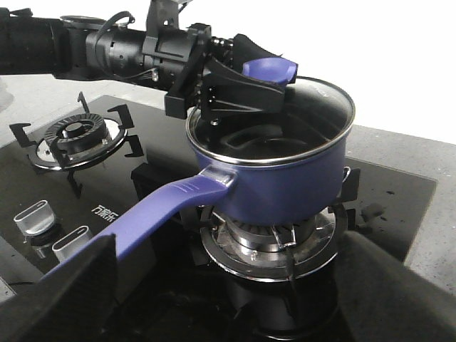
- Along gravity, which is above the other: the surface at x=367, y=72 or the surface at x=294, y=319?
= surface at x=367, y=72
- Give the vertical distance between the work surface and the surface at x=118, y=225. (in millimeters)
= 170
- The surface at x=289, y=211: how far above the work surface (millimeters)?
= 86
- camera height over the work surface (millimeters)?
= 334
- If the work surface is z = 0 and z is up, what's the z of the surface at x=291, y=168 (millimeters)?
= 138
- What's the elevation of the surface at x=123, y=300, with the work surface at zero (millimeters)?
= 0
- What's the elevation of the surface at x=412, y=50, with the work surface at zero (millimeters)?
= 142
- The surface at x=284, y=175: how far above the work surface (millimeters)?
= 131
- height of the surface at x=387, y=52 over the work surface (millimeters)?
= 137
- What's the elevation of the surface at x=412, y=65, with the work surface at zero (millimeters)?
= 122
